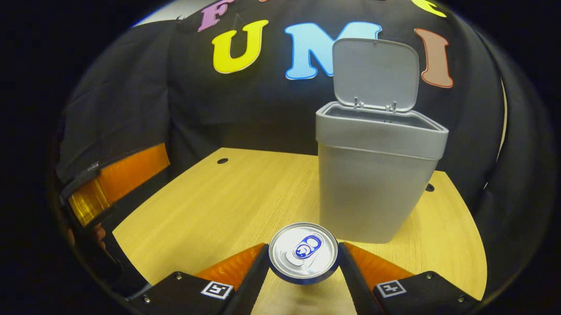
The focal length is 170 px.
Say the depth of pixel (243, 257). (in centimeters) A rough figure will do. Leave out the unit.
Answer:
11
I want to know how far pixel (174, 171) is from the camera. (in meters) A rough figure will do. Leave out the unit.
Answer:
0.87
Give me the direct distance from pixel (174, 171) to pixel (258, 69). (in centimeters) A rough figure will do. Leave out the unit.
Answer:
78
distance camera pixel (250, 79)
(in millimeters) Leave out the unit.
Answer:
639
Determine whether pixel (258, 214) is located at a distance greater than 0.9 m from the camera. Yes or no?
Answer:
no
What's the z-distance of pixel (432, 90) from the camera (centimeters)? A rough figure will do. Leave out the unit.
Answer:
37
